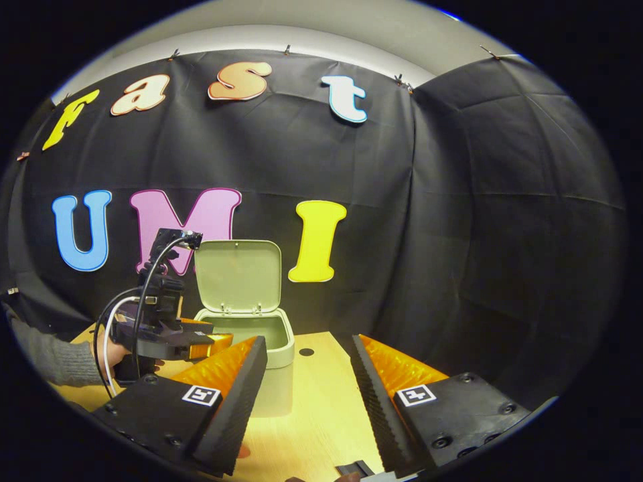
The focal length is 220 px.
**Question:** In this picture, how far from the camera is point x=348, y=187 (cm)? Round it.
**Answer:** About 67 centimeters from the camera.

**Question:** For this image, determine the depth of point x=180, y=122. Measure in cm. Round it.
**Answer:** Depth: 45 centimeters.

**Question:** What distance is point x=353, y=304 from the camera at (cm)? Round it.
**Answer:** It's about 80 centimeters away.

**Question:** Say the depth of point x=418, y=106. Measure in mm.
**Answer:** 658 millimeters from the camera.

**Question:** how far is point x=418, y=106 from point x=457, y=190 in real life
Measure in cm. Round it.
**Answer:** ~45 centimeters

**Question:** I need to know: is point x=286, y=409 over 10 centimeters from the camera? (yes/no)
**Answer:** Yes

